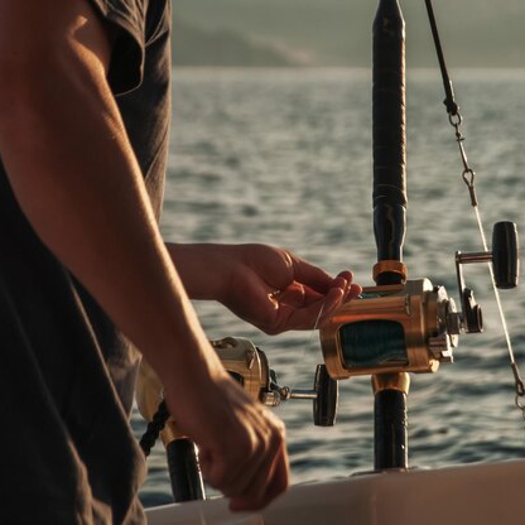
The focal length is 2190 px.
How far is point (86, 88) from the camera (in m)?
1.46
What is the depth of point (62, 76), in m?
1.45
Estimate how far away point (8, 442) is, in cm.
150.7
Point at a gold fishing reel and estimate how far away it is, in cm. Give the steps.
Location: (413, 316)
Edge pixels: (324, 364), (516, 258)
Size in the image = sqrt((516 - 324)**2 + (364 - 258)**2) = 219 px
Actual size ~ 20.9 cm
Distance = focal length * actual size / size in the image = 2190 * 20.9 / 219 = 209.0 cm
